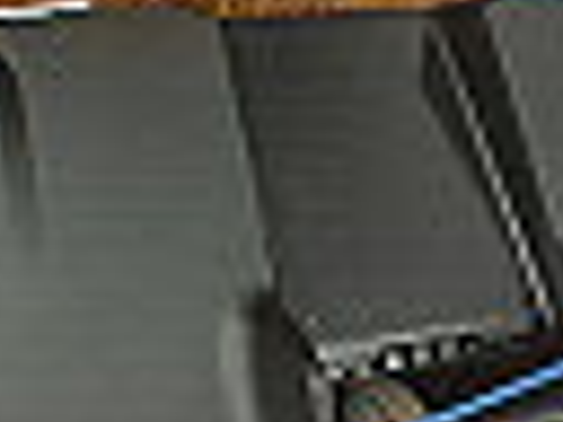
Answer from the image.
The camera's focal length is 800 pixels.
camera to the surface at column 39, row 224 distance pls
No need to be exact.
42 cm
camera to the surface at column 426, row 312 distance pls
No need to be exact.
51 cm
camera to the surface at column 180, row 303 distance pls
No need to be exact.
43 cm
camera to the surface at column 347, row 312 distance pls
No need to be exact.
49 cm
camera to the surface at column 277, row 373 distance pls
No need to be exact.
42 cm
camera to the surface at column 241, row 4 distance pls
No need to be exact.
61 cm
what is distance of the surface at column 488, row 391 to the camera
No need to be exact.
37 cm
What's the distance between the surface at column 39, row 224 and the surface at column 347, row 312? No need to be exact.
19 cm
